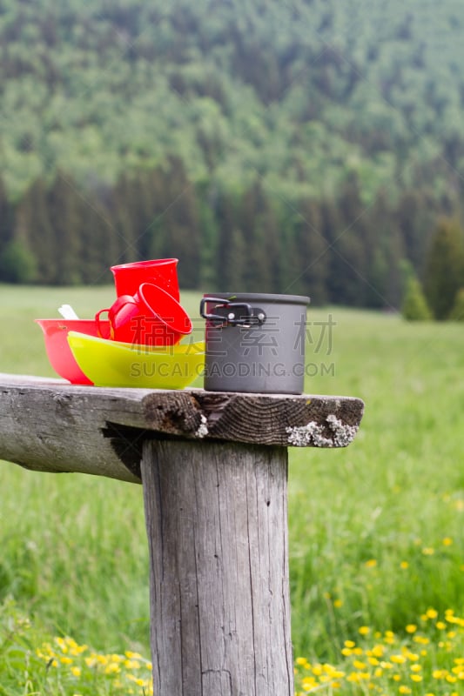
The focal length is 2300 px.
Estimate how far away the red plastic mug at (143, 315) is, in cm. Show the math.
Endpoints: (94, 319), (190, 320)
Actual size ~ 10.7 cm
Size in pixels = sqrt((190 - 94)**2 + (320 - 319)**2) = 96 px
Depth = focal length * actual size / size in pixels = 2300 * 10.7 / 96 = 256.4 cm
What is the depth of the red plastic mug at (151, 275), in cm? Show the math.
Endpoints: (114, 283), (178, 280)
Actual size ~ 7.2 cm
Size in pixels = sqrt((178 - 114)**2 + (283 - 280)**2) = 64 px
Depth = focal length * actual size / size in pixels = 2300 * 7.2 / 64 = 258.8 cm
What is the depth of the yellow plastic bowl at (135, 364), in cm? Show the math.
Endpoints: (73, 357), (204, 367)
Actual size ~ 14.6 cm
Size in pixels = sqrt((204 - 73)**2 + (367 - 357)**2) = 131 px
Depth = focal length * actual size / size in pixels = 2300 * 14.6 / 131 = 256.3 cm
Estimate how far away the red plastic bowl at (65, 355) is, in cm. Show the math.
Endpoints: (37, 322), (108, 322)
Actual size ~ 8.3 cm
Size in pixels = 108 - 37 = 71 px
Depth = focal length * actual size / size in pixels = 2300 * 8.3 / 71 = 268.9 cm
